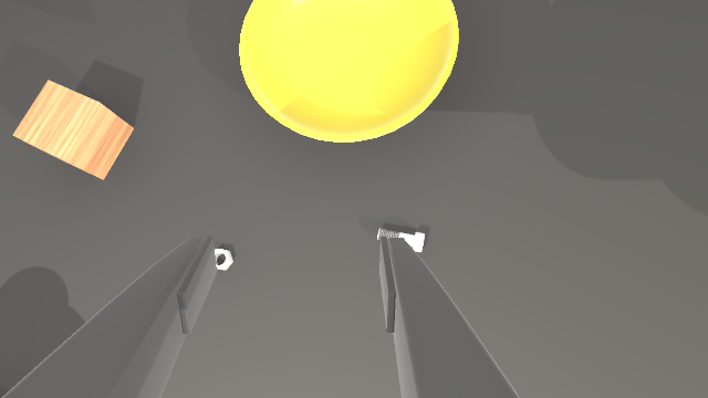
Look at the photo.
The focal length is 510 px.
<question>Tell me how far into the scene the bolt at 410,238 sits, measured from the camera.</question>
<answer>approximately 24.2 cm</answer>
<question>How far is it from the nut at 227,261 over to the cube at 74,129?</question>
<answer>approximately 9.8 cm</answer>
<question>the spot at pixel 533,255 further than 17 cm from cam</question>
<answer>yes</answer>
<question>The bowl at 347,62 vs the spot at pixel 381,360: how much deeper into the scene is the first?</question>
<answer>approximately 3.8 cm</answer>
